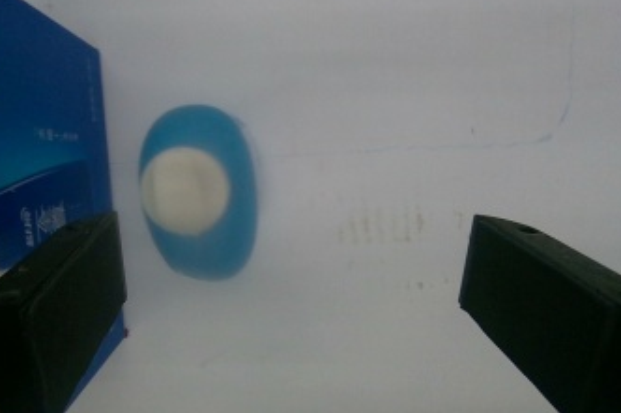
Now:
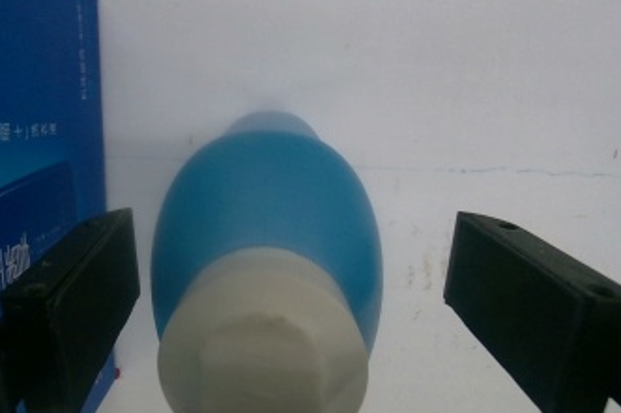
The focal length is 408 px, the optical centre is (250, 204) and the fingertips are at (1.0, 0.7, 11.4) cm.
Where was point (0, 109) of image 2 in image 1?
[47, 121]
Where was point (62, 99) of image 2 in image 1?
[81, 119]
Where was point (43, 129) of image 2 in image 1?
[70, 137]
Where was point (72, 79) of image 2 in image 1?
[86, 107]
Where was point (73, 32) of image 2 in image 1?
[85, 76]
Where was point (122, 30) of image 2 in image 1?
[118, 75]
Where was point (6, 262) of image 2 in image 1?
[52, 216]
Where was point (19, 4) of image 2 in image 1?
[54, 54]
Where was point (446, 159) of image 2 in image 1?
[354, 143]
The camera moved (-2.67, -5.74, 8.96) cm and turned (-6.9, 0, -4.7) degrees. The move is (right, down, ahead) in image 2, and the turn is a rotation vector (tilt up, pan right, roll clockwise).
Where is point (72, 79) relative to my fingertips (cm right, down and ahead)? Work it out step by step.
In image 1: (86, 107)
Lens distortion: small
Without the rotation = (86, 107) rotated by (6.9, 0, 4.7) degrees = (90, 39)
Shift in y = 39 − 79 = -40 px
Pixels from centre = 39 − 204 = -165 px
Depth = (focal length × move down − pixels from centre × move ahead) ÷ shift = (408 × (-5.74) − (-165) × 8.96) ÷ (-40) = (-2341.92 − (-1478.4)) ÷ (-40) = -863.52 ÷ (-40) = 21.6 cm
Right of the camera ≈ -9.5 cm
Down from the camera ≈ -6.7 cm
From the fingertips = (right, down, depth) − fingertips = (-9.5, -6.7, 21.6) − (1.0, 0.7, 11.4) = (-10.5, -7.4, 10.2) cm
Between the fingers? no
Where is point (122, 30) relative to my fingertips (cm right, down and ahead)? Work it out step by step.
In image 1: (118, 75)
Lens distortion: small
Without the rotation = (118, 75) rotated by (6.9, 0, 4.7) degrees = (125, 7)
Shift in y = 7 − 30 = -23 px
Pixels from centre = 7 − 204 = -197 px
Depth = (focal length × move down − pixels from centre × move ahead) ÷ shift = (408 × (-5.74) − (-197) × 8.96) ÷ (-23) = (-2341.92 − (-1765.12)) ÷ (-23) = -576.8 ÷ (-23) = 25.1 cm
Right of the camera ≈ -8.0 cm
Down from the camera ≈ -10.8 cm
From the fingertips = (right, down, depth) − fingertips = (-8.0, -10.8, 25.1) − (1.0, 0.7, 11.4) = (-9.0, -11.5, 13.7) cm
Between the fingers? no
